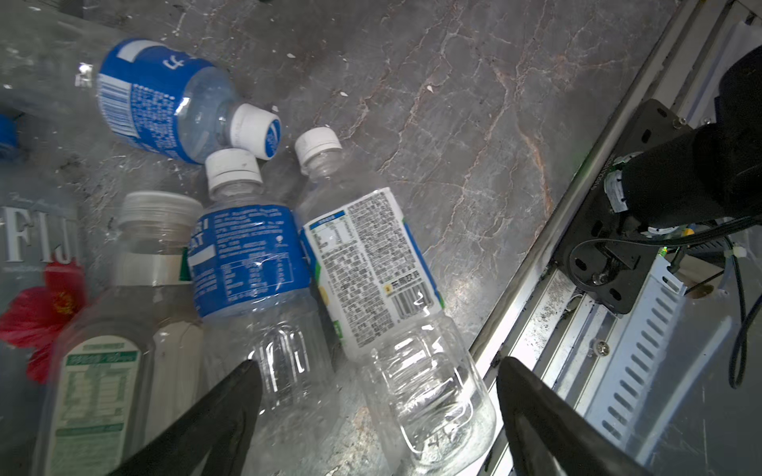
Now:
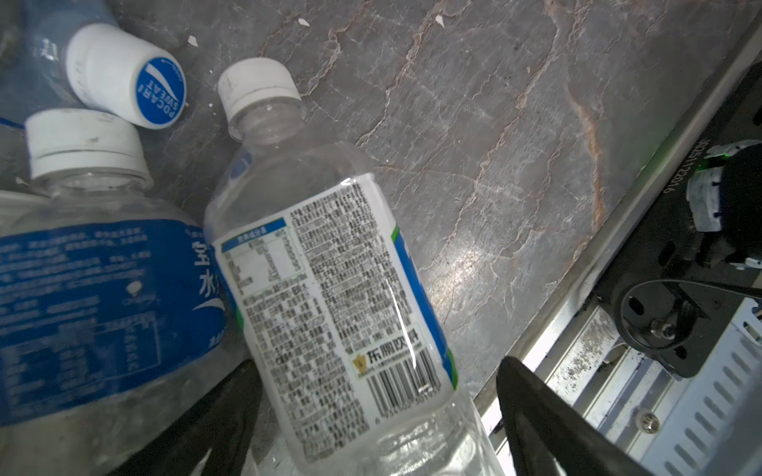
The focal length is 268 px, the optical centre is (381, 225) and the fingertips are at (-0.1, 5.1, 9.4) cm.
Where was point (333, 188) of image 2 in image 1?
[370, 194]
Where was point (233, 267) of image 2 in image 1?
[316, 237]
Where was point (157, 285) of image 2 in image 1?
[288, 239]
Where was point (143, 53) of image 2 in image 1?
[270, 117]
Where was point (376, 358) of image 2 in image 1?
[396, 286]
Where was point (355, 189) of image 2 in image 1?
[381, 195]
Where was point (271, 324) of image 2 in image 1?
[338, 267]
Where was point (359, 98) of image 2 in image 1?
[381, 138]
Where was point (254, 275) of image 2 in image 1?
[328, 241]
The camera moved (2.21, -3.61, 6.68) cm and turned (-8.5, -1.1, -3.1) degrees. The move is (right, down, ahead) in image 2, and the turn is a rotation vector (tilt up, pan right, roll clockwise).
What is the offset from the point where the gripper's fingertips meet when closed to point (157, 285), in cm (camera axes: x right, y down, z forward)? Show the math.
Same point in image 1: (288, 239)
Lens distortion: small
With the camera's turn undone = (288, 239) rotated by (8.5, 1.1, 3.1) degrees = (294, 194)
Disparity in x = 294 - 157 = 137 px
Pixels from centre = 294 - 381 = -87 px
Depth = (focal length * move right - pixels from centre * move ahead) / disparity = (268 * 2.21 - (-87) * 6.68) / 137 = (592.28 - (-581.16)) / 137 = 1173.44 / 137 = 8.6 cm
Right of the camera = (x - centre x) * depth / focal length = (157 - 381) * 8.6 / 268 = -7.2 cm
Down from the camera = (y - centre y) * depth / focal length = (285 - 225) * 8.6 / 268 = 1.9 cm
From the fingertips = (right, down, depth) - fingertips = (-7.2, 1.9, 8.6) - (-0.1, 5.1, 9.4) = (-7.1, -3.2, -0.8) cm
If I closed now, would that point be between the fingertips? no
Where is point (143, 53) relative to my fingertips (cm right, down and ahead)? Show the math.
Same point in image 1: (270, 117)
Lens distortion: small
With the camera's turn undone = (270, 117) rotated by (8.5, 1.1, 3.1) degrees = (275, 62)
Disparity in x = 275 - 143 = 132 px
Pixels from centre = 275 - 381 = -106 px
Depth = (focal length * move right - pixels from centre * move ahead) / disparity = (268 * 2.21 - (-106) * 6.68) / 132 = (592.28 - (-708.08)) / 132 = 1300.36 / 132 = 9.9 cm
Right of the camera: about -8.8 cm
Down from the camera: about -5.9 cm
From the fingertips = (right, down, depth) - fingertips = (-8.8, -5.9, 9.9) - (-0.1, 5.1, 9.4) = (-8.7, -11.0, 0.5) cm
If I closed now, would that point be between the fingertips? no
